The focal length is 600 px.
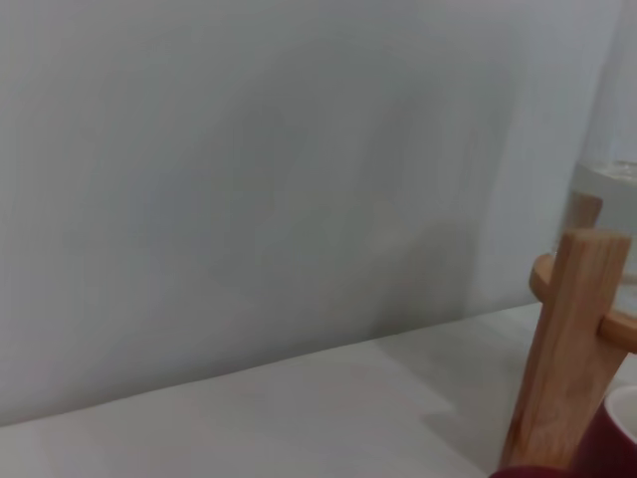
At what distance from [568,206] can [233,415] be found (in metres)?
0.221

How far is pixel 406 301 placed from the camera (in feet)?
1.595

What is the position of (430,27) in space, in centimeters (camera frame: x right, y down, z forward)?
(7.7, -14.0, 39.8)

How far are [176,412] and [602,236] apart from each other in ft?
0.783

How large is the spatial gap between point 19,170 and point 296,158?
6.14 inches

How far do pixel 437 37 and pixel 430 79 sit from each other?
1.06 inches

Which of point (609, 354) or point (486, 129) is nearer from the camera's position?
point (609, 354)

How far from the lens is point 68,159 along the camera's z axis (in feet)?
0.969

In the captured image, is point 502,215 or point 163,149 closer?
point 163,149

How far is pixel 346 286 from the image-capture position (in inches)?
17.35

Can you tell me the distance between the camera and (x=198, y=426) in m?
0.332

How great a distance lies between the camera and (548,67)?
1.584 ft

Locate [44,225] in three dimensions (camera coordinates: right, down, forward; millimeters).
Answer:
(-131, -8, 300)

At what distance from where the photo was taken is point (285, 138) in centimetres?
36.4

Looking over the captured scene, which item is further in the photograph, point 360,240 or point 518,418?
point 360,240

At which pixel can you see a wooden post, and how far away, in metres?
(566, 349), 0.297 metres

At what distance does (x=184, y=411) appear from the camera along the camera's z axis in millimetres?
342

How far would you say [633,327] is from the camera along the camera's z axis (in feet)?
0.949
